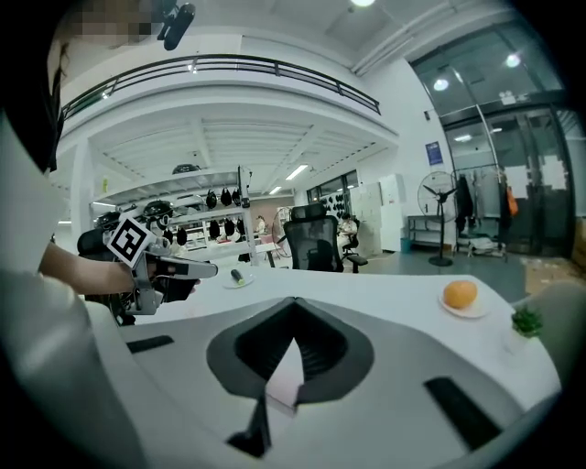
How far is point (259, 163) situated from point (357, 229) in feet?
10.05

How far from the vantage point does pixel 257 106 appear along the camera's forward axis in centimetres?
127.2

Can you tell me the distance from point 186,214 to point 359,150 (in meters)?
4.19

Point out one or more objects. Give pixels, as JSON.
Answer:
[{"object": "plant", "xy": [526, 321]}]

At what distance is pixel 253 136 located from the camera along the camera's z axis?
222.9 centimetres

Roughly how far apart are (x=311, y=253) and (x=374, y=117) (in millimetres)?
2754

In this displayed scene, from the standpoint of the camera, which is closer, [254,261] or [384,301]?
[384,301]

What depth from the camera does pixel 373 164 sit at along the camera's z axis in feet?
10.25

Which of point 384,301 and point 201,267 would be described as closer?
point 201,267

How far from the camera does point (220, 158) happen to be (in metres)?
2.66

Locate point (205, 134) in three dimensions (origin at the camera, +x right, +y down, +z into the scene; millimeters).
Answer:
(-1462, -1610, 1766)

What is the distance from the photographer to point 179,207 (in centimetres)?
110.0

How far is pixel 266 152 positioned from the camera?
9.594ft

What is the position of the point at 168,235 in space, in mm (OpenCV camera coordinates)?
(-1687, 56, 1469)

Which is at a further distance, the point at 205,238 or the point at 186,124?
the point at 205,238

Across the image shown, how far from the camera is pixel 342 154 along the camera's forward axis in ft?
11.65

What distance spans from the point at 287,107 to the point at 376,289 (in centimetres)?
200.8

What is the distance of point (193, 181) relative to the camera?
1.30 metres
